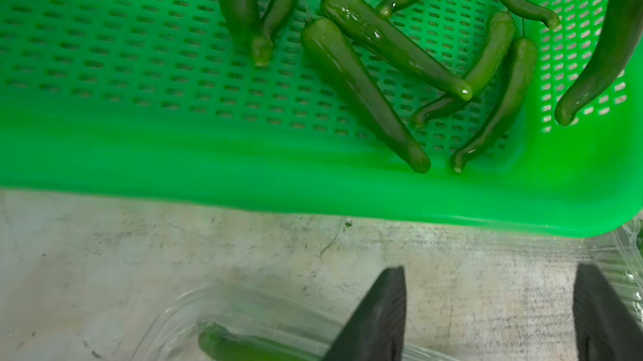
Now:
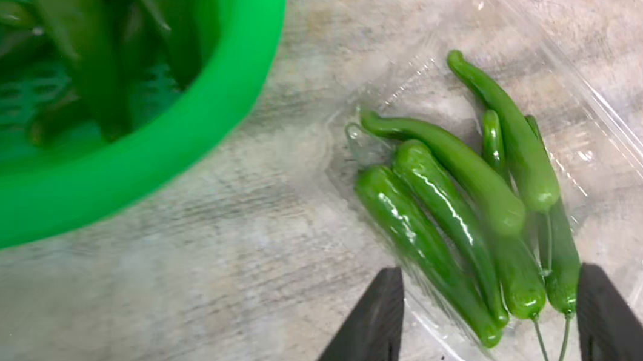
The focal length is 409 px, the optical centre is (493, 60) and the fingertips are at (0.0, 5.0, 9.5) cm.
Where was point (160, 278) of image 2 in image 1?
[480, 286]
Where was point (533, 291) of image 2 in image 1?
out of view
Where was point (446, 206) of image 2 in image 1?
out of view
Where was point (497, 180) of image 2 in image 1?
out of view
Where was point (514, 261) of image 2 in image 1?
out of view
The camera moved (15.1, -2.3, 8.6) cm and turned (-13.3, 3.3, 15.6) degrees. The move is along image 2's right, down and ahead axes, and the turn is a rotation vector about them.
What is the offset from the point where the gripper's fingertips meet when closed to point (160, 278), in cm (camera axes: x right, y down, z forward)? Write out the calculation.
Match in image 1: (480, 286)
Lens distortion: small
Corrected for the turn = (480, 286) rotated by (13.3, -3.3, -15.6) degrees = (502, 174)
Shift in x = 502 - 160 = 342 px
Pixels from centre = 502 - 493 = 9 px
Depth = (focal length × move right - pixels from centre × move ahead) / shift = (409 × 15.1 - 9 × 8.6) / 342 = (6175.9 - 77.4) / 342 = 6098.5 / 342 = 17.8 cm
Right of the camera ≈ -14.6 cm
Down from the camera ≈ 8.9 cm
Offset = (right, down, depth) - fingertips = (-14.6, 8.9, 17.8) - (0.0, 5.0, 9.5) = (-14.6, 3.9, 8.3) cm
Between the fingers? no
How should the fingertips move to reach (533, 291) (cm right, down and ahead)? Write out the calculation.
Match in image 1: out of view, so can't triangulate
Estimated depth ≈ 20.3 cm
Right of the camera ≈ 2.0 cm
Down from the camera ≈ 10.7 cm
Offset = (right, down, depth) - fingertips = (2.0, 10.7, 20.3) - (0.0, 5.0, 9.5) = (2.0, 5.7, 10.8) cm
Between the fingers? no
